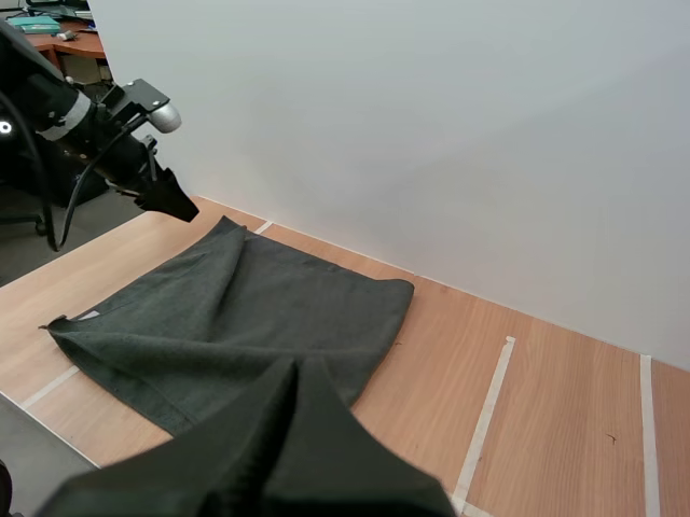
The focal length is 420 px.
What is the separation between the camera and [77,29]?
1.78 meters

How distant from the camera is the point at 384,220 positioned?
2.090 ft

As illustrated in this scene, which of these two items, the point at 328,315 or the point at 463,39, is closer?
the point at 463,39

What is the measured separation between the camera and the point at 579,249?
0.51 m

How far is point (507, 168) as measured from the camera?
50.3 cm

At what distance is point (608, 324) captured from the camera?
54.7 cm

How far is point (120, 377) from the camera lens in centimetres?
48.3

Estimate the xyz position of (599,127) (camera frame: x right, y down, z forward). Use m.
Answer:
(0.262, -0.141, 0.433)

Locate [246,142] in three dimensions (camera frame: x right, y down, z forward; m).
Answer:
(-0.171, -0.198, 0.691)

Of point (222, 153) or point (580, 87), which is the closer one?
point (580, 87)

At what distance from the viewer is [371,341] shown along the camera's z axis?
21.35 inches

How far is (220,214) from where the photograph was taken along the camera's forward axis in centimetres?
77.6

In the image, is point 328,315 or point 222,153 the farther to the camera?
point 222,153

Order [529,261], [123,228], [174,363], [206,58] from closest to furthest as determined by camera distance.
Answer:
[174,363] → [529,261] → [206,58] → [123,228]

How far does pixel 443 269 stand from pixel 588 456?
11.73 inches

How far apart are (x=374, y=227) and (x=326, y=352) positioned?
0.22 metres

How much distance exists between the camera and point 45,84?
1.256ft

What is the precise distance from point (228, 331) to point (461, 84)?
418mm

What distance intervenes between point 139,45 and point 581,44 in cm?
65.9

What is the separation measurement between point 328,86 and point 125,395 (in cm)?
45.6

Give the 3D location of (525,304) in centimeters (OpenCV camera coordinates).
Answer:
(25.1, 6.0, 59.3)

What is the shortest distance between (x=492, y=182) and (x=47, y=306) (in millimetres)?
618

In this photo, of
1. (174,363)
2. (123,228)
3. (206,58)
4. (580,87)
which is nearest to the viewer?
(580,87)
